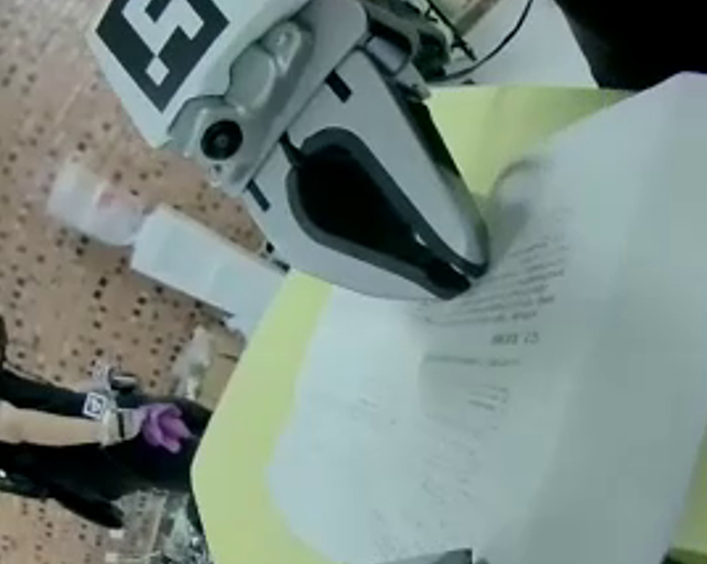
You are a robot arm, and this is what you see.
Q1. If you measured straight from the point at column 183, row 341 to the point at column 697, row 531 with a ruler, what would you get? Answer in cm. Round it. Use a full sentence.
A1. Between the point at column 183, row 341 and the point at column 697, row 531, the distance is 281 cm.

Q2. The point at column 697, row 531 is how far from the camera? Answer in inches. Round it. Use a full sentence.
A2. The point at column 697, row 531 is at a depth of 4 in.

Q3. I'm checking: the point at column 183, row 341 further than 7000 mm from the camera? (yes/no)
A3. No.

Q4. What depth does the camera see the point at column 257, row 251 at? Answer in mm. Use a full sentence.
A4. The camera is separated from the point at column 257, row 251 by 2533 mm.

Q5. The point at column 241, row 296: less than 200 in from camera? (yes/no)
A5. Yes.

